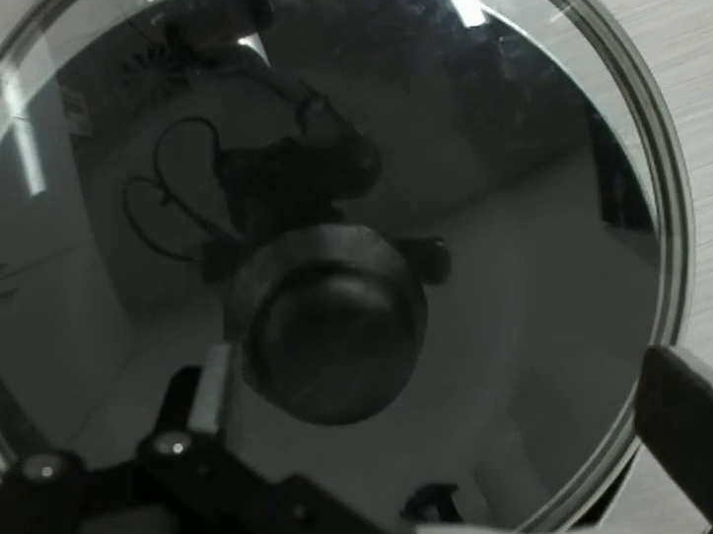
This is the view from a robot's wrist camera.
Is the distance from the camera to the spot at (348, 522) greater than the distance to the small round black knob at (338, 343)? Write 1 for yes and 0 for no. 0
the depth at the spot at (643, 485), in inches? 15.3 inches
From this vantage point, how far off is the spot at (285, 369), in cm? 20.0 centimeters
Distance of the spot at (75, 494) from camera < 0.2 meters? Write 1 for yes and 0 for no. 1
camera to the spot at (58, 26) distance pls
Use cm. 21.7 centimeters
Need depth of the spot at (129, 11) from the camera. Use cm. 22.4 centimeters
